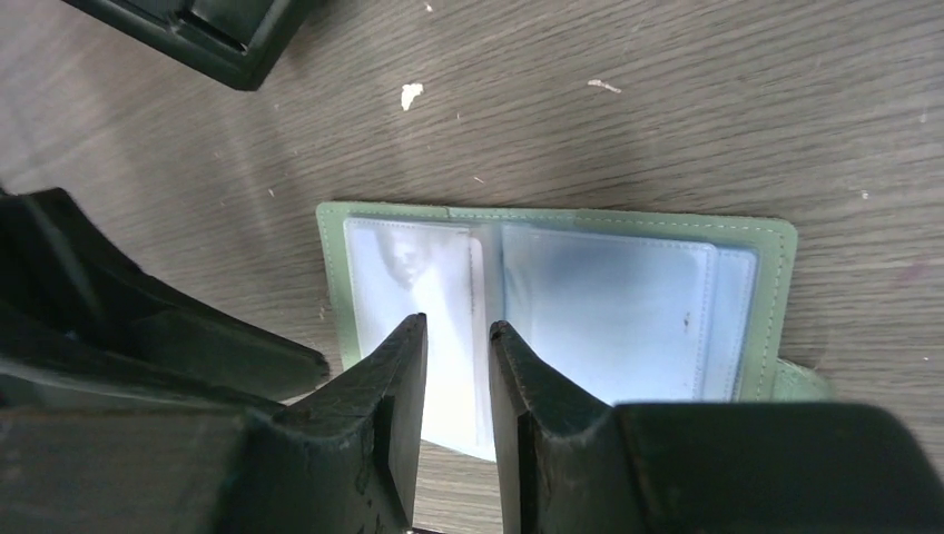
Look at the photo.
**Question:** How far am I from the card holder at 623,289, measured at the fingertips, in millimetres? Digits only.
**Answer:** 52

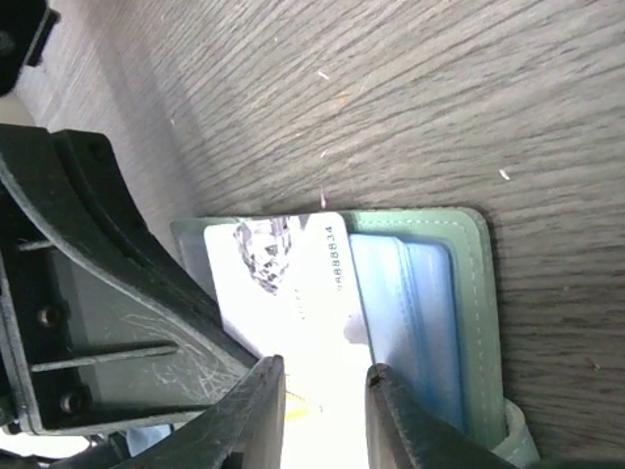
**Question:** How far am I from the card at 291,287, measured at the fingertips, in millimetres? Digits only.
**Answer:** 30

